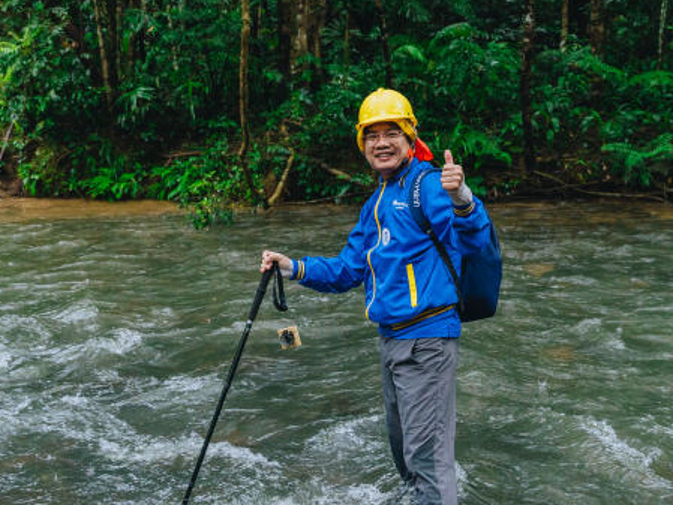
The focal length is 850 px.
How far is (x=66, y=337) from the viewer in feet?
25.7

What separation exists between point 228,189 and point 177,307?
4622 mm

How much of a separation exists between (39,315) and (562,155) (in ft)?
31.6

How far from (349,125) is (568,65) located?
4.34 meters

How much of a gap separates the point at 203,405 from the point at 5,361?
1969 millimetres

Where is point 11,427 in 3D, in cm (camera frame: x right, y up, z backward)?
(-219, -118, -583)

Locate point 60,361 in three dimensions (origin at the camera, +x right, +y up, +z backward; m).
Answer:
(-2.31, -0.91, -7.21)

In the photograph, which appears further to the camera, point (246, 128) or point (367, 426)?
point (246, 128)

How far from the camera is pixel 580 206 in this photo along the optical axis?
13935mm

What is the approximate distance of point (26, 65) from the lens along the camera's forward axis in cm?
1515

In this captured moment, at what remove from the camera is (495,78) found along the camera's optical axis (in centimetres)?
1527

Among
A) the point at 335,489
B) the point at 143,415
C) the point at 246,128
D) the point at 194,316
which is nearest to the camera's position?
the point at 335,489

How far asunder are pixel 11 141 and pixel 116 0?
3.27m

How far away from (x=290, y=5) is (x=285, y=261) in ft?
38.9

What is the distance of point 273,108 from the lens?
16.6 m

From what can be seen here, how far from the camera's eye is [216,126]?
16450mm

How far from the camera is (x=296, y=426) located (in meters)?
5.92

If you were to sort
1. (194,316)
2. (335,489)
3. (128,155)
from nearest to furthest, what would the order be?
(335,489) < (194,316) < (128,155)

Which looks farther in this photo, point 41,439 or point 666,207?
point 666,207

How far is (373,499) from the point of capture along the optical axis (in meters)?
4.83

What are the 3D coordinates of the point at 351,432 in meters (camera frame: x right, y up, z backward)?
(0.10, -1.21, -5.75)

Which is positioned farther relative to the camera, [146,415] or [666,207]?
[666,207]

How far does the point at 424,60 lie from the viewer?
15161 millimetres
